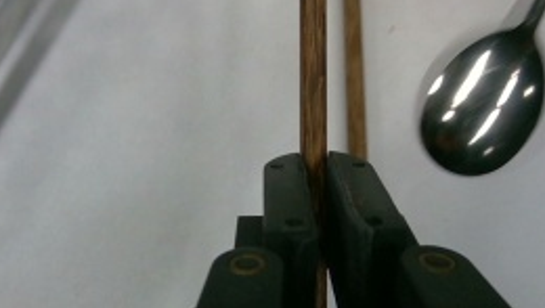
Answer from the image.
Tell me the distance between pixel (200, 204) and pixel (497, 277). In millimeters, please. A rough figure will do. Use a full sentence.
Going straight from pixel (200, 204) to pixel (497, 277) covers 105 millimeters.

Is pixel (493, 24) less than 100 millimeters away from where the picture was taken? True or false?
False

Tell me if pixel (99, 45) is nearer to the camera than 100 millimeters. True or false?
False

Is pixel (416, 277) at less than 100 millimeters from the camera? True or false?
True

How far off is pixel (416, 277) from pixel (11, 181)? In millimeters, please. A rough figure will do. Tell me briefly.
Straight-line distance, pixel (11, 181) to pixel (416, 277): 143 millimeters.

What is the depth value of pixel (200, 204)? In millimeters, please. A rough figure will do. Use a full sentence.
From the viewpoint of this photo, pixel (200, 204) is 155 millimeters away.

